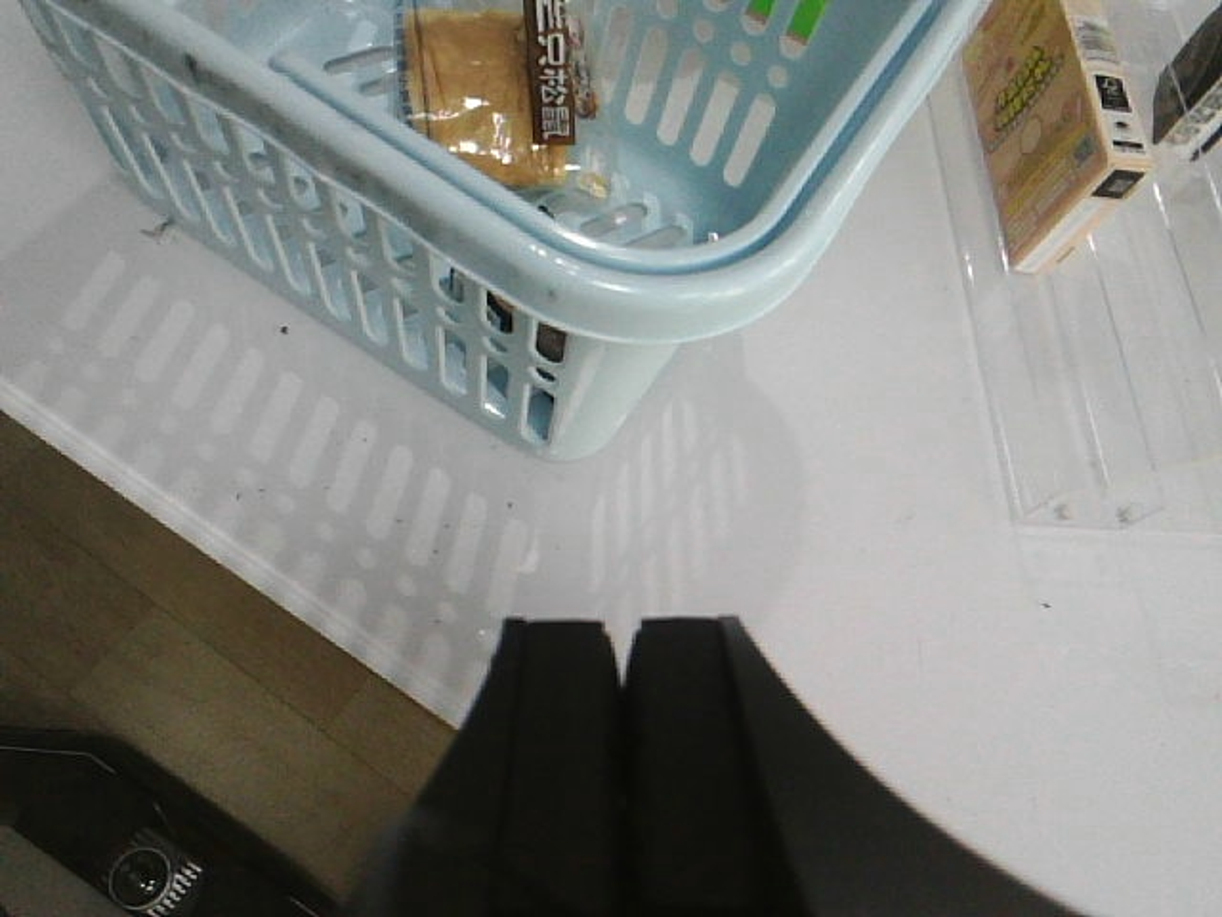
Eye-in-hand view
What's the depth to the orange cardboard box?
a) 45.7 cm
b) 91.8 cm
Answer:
a
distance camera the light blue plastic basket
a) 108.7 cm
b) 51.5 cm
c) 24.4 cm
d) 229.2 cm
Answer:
c
